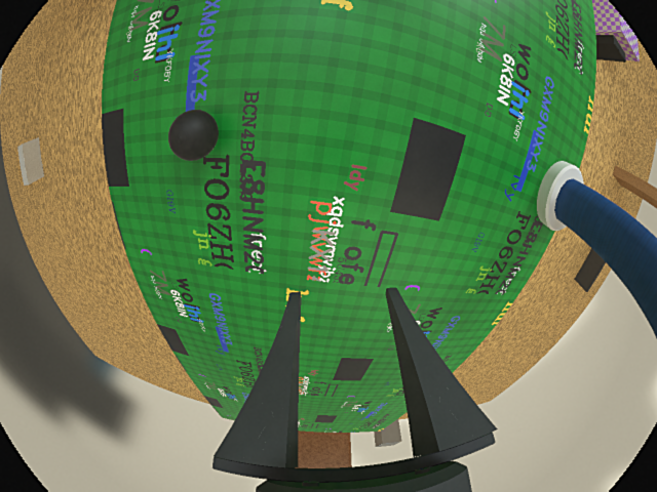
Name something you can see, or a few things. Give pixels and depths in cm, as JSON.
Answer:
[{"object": "ball", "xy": [193, 134], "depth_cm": 13.4}]

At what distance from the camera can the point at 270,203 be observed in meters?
0.206

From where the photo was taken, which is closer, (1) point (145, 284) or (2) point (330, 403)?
(1) point (145, 284)

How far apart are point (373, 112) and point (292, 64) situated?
0.252 feet

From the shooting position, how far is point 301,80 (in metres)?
0.149

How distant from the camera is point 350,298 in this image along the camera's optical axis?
0.270 m

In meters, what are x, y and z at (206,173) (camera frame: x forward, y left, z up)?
(0.189, 0.113, 0.067)

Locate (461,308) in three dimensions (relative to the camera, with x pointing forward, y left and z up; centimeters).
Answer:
(28.6, -19.0, -8.9)

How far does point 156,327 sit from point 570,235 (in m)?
4.135

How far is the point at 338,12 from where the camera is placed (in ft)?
0.381

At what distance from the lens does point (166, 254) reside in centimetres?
23.7

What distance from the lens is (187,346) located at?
34.7 cm

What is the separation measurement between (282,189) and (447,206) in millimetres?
158

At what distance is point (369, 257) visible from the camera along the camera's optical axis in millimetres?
238

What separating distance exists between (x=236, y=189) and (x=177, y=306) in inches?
8.68

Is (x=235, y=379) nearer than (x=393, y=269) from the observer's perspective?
No

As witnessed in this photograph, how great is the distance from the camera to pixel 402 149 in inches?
7.05

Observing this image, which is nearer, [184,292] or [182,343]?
[184,292]
